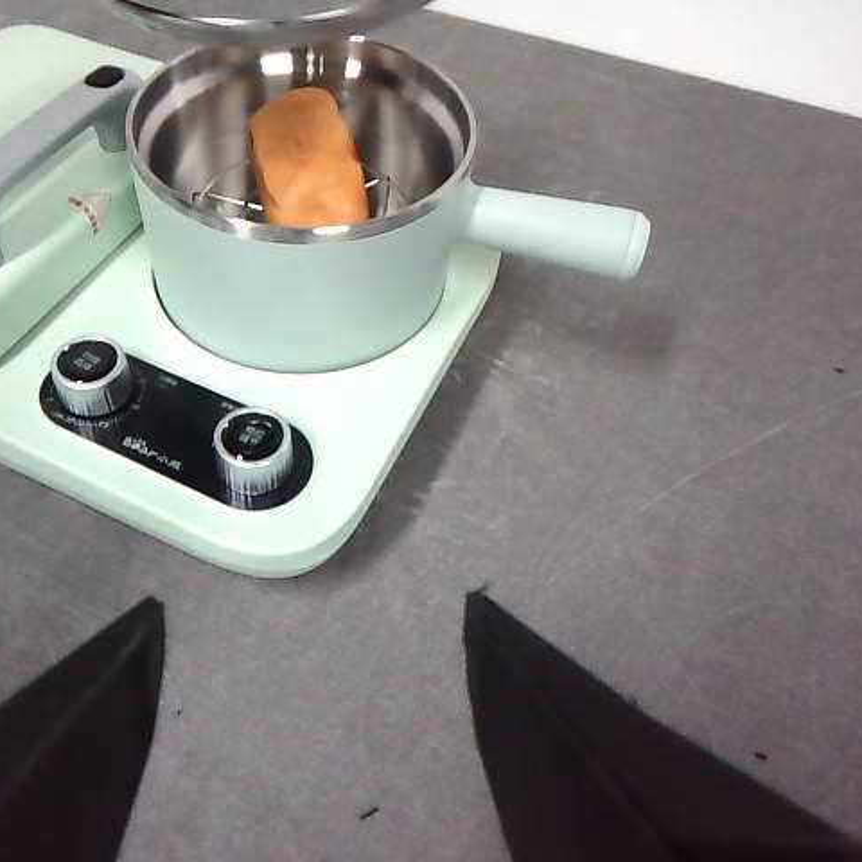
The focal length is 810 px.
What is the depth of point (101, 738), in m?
0.09
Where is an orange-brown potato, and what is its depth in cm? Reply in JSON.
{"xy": [306, 155], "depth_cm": 35.8}
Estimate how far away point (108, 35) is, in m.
0.69
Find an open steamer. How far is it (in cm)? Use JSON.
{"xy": [299, 270], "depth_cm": 33.4}
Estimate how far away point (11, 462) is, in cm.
37.5
